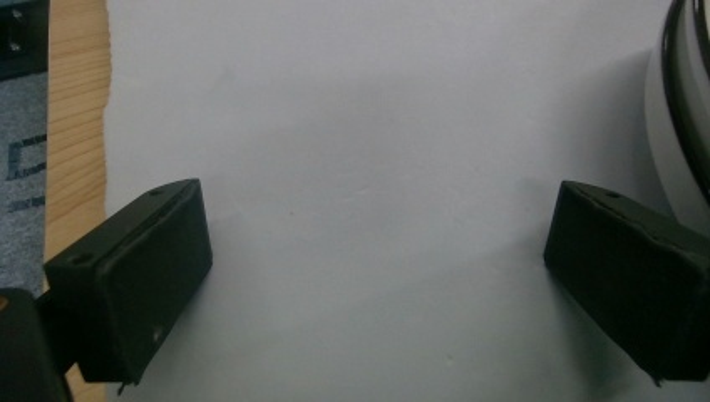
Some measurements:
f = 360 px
Distance of the spot at pixel 489,183 from the lens?
It's about 11.7 centimeters away.

What distance is there between the spot at pixel 489,183 and the spot at pixel 215,265?
roughly 8.6 centimeters

Give the depth of the spot at pixel 617,203 relative to the camera.
7.8 centimeters, roughly.

Check which of the spot at pixel 30,267 and the spot at pixel 215,265 is farther from the camera.
The spot at pixel 30,267 sits farther back.

If I'm looking through this camera, how far away is the spot at pixel 667,91?
Maybe 7.6 centimeters.

